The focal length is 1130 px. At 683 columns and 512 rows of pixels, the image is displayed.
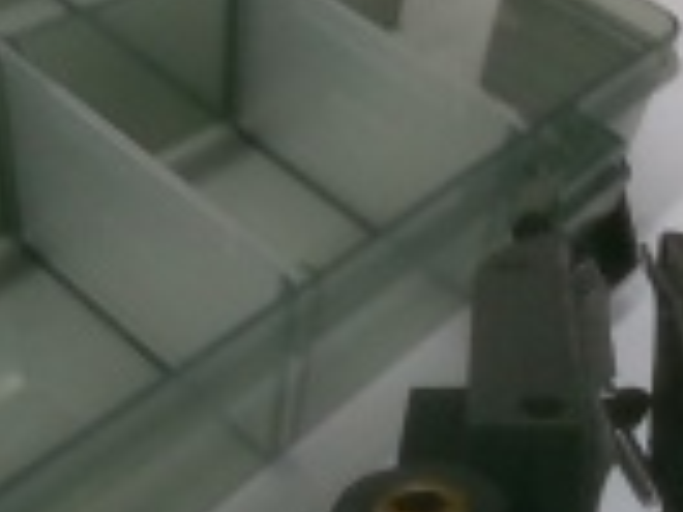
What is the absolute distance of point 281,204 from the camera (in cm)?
21.2

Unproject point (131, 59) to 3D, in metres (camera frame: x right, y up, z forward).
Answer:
(-0.034, 0.033, 0.194)

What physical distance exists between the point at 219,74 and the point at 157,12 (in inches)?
0.99

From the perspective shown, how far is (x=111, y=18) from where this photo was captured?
18.4 centimetres

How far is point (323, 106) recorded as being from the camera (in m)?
0.203

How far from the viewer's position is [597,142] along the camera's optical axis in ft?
0.603

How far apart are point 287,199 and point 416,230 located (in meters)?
0.060

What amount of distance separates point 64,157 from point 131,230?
0.59 inches

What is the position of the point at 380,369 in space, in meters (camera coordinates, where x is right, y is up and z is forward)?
(0.007, -0.019, 0.185)

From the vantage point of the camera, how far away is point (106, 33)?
18.5 cm

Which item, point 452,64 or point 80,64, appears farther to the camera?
point 452,64

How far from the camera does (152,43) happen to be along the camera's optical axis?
19.5 cm

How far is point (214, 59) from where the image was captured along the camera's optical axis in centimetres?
21.0

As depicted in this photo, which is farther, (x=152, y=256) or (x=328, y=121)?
(x=328, y=121)

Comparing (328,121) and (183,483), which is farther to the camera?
(328,121)

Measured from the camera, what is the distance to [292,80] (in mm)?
205

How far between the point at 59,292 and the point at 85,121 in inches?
1.57
